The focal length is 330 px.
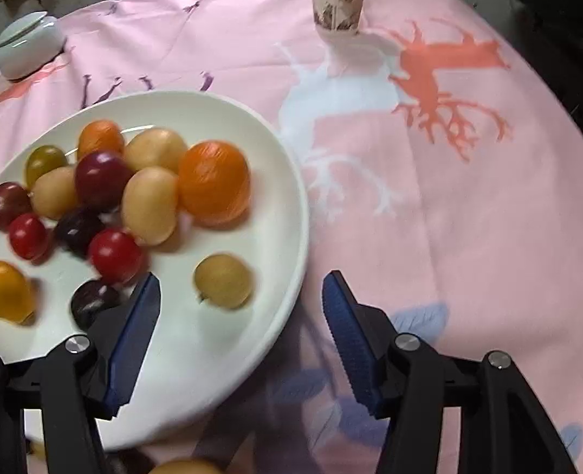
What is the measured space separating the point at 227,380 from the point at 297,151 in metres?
0.16

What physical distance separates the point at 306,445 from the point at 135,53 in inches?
17.63

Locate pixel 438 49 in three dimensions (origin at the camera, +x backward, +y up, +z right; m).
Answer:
(-0.287, 0.188, 0.163)

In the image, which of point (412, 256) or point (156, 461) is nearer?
point (156, 461)

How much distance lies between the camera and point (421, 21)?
0.33m

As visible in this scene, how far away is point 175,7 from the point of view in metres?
0.41

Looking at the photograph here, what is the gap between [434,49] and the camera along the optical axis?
28.7cm

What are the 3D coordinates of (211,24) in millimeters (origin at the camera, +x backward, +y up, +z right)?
(-367, 281, -100)

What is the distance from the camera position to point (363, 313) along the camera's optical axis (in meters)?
0.10

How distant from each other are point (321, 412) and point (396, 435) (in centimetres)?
10.0

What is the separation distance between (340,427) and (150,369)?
0.319ft

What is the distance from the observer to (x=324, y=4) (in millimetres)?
295

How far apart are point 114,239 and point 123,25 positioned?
0.44 metres

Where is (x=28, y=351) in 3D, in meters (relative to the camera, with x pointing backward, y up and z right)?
(-0.148, -0.078, -0.155)

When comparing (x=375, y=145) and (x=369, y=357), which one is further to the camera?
(x=375, y=145)

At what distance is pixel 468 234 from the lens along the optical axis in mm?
185

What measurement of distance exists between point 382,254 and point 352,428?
0.312 feet

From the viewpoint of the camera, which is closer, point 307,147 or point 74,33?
point 307,147

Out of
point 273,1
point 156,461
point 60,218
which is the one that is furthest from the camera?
point 273,1

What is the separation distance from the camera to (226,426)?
14.1 cm

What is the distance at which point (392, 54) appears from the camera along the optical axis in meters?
0.29

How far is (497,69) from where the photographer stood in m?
0.26

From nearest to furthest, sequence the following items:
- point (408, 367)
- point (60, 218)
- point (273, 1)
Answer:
point (408, 367)
point (60, 218)
point (273, 1)
